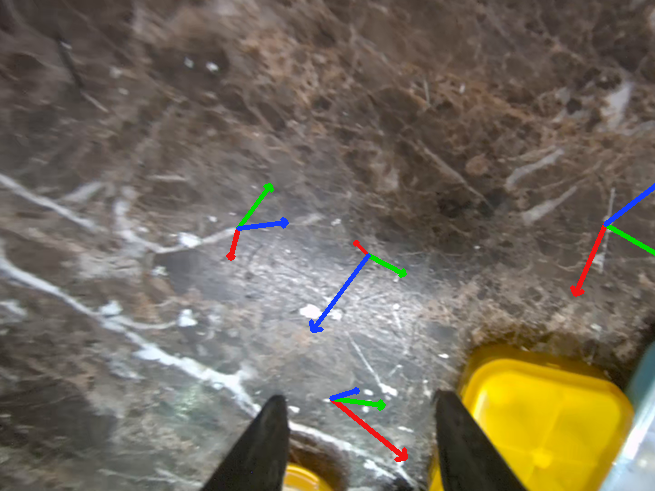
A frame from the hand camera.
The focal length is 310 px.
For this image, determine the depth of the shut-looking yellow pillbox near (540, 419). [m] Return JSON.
{"result_m": 0.124}
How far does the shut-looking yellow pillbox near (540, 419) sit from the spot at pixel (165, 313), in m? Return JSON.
{"result_m": 0.181}
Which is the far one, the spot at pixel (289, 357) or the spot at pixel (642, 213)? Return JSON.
{"result": "spot at pixel (289, 357)"}
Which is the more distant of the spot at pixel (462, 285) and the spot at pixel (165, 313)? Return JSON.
{"result": "spot at pixel (165, 313)"}
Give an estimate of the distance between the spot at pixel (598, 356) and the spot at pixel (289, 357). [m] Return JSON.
{"result_m": 0.150}
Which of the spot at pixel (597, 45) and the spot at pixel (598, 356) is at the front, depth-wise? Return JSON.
{"result": "spot at pixel (597, 45)"}
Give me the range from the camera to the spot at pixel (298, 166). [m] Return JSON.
{"result_m": 0.129}
